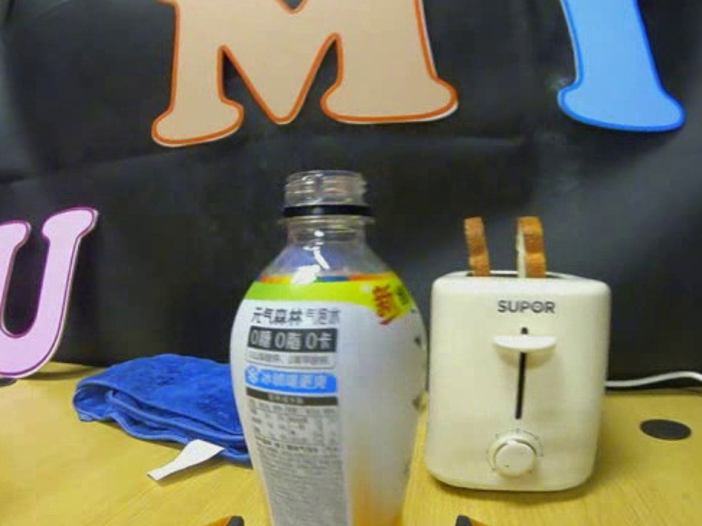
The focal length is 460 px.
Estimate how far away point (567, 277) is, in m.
0.344
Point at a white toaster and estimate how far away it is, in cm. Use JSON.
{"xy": [515, 327], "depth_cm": 27.2}
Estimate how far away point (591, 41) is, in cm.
40.7
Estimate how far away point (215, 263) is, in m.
0.636
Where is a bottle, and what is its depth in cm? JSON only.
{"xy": [330, 356], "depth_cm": 12.2}
